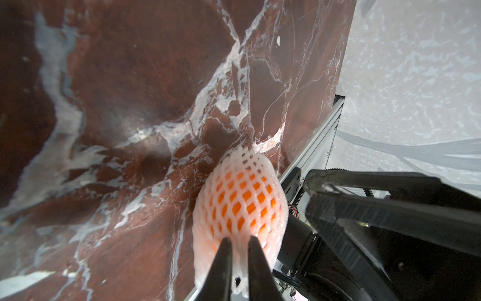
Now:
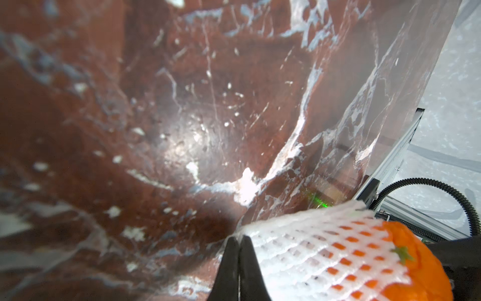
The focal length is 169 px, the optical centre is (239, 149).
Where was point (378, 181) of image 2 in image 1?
[299, 169]
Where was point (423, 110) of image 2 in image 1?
[344, 97]
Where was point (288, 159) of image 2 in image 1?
[75, 171]
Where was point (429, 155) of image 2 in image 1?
[351, 140]
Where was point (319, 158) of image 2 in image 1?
[168, 160]
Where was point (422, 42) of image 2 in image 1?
[315, 23]
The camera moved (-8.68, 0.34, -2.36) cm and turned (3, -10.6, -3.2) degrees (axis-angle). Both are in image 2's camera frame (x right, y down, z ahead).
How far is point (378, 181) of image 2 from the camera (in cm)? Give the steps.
In image 1: (299, 169)
Lens distortion: small
With the camera's turn undone = (299, 169) rotated by (-3, 10.6, 3.2) degrees = (336, 185)
Disparity in x = 336 - 378 = -42 px
Pixels from centre = 336 - 239 = 97 px
Depth = (focal length * move right - pixels from centre * move ahead) / disparity = (169 * (-8.68) - 97 * (-2.36)) / (-42) = (-1466.92 - (-228.92)) / (-42) = -1238 / (-42) = 29.5 cm
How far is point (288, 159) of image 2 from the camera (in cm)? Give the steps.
In image 1: (75, 171)
Lens distortion: small
With the camera's turn undone = (75, 171) rotated by (-3, 10.6, 3.2) degrees = (125, 169)
Disparity in x = 125 - 288 = -163 px
Pixels from centre = 125 - 239 = -114 px
Depth = (focal length * move right - pixels from centre * move ahead) / disparity = (169 * (-8.68) - (-114) * (-2.36)) / (-163) = (-1466.92 - 269.04) / (-163) = -1735.96 / (-163) = 10.7 cm
